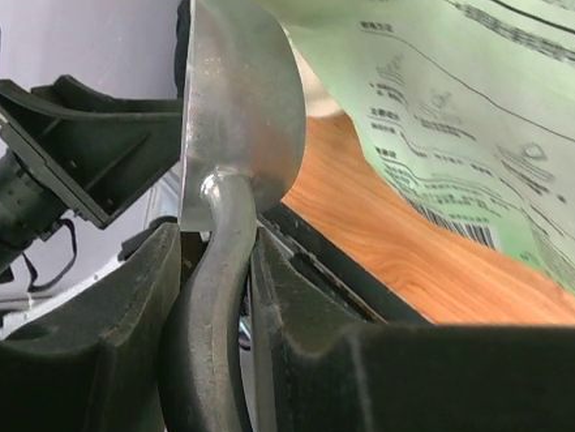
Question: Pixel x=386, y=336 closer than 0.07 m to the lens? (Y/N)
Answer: Y

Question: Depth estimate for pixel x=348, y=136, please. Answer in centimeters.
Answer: The depth is 46.4 cm.

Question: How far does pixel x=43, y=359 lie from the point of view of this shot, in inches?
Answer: Close to 1.7 in.

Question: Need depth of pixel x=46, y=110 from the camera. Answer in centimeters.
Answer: Close to 26.3 cm.

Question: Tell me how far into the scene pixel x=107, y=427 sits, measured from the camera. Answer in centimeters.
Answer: Roughly 6.6 cm.

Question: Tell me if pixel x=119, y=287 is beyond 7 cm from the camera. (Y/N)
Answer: Y

